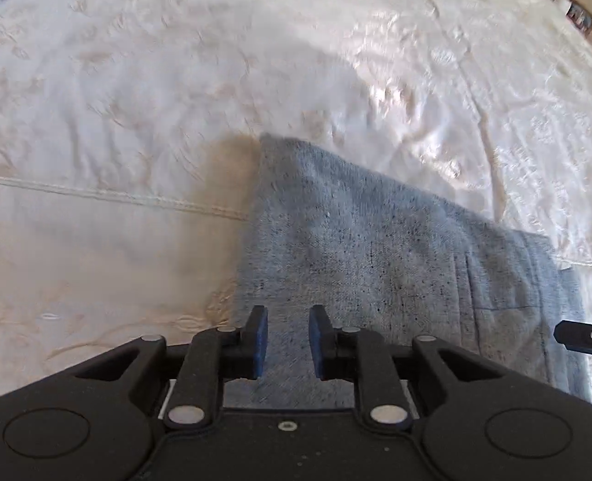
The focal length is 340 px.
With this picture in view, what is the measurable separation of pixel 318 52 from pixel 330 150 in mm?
153

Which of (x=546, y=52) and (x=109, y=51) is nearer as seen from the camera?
(x=109, y=51)

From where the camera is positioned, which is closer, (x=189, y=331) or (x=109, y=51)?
(x=189, y=331)

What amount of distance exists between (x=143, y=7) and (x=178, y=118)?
0.248 m

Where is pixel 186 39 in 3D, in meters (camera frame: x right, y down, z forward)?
(-0.126, -0.231, 0.328)

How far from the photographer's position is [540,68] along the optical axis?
1.647ft

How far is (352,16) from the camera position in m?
0.417

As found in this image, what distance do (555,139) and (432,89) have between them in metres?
0.242

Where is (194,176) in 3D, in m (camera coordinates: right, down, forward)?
(-0.080, -0.050, 0.257)

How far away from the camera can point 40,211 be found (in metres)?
0.218

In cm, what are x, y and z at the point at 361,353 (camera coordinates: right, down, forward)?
(1.8, 3.0, 8.7)

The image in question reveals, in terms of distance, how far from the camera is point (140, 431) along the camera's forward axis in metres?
0.051

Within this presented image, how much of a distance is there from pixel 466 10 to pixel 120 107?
736 mm

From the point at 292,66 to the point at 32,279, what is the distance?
1.053 feet

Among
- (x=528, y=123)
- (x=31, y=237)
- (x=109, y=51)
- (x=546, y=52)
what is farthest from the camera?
(x=546, y=52)

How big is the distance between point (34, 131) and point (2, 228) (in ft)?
0.341

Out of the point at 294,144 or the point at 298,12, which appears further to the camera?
the point at 298,12

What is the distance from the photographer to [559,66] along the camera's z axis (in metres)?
0.541

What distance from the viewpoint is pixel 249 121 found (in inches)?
11.41

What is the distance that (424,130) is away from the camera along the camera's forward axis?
0.327m

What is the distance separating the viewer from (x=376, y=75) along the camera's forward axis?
0.352 metres

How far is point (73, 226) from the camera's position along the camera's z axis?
0.220 m

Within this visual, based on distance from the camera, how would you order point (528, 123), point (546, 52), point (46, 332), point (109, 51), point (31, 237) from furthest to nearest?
point (546, 52), point (528, 123), point (109, 51), point (31, 237), point (46, 332)
